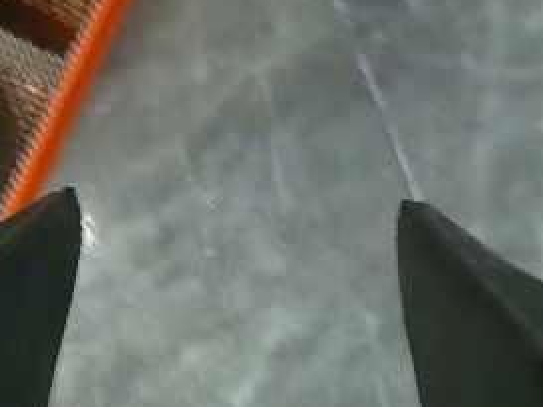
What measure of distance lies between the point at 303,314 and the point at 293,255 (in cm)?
2.3

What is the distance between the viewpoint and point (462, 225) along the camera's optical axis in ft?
0.900

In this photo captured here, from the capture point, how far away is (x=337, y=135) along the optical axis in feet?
0.850

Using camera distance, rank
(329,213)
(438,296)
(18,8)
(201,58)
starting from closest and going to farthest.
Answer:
(438,296) → (18,8) → (201,58) → (329,213)

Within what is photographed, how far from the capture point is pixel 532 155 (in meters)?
0.270

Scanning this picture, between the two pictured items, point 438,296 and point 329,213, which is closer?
point 438,296

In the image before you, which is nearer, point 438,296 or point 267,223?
point 438,296

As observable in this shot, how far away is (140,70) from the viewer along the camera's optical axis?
0.245 m

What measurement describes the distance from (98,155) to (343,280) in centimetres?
9.4

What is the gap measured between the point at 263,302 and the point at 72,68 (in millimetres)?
120

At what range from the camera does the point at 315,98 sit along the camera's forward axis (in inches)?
10.01

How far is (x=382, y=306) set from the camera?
0.919ft

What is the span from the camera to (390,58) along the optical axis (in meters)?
0.253

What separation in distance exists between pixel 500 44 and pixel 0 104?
162 mm

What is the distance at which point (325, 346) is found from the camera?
11.11 inches

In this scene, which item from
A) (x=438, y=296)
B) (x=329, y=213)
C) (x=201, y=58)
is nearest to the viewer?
(x=438, y=296)

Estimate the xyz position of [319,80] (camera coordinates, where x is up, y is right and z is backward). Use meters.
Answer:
(0.041, 0.016, -0.252)

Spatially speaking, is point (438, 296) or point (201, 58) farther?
point (201, 58)

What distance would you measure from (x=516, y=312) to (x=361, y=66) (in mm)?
172

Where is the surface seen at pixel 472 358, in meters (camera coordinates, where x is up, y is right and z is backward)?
(-0.018, 0.024, -0.095)

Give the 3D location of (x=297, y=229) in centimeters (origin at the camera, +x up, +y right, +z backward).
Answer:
(-0.8, 0.9, -26.7)

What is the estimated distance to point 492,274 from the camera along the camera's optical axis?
10.3 cm

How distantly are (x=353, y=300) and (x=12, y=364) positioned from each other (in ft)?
0.575
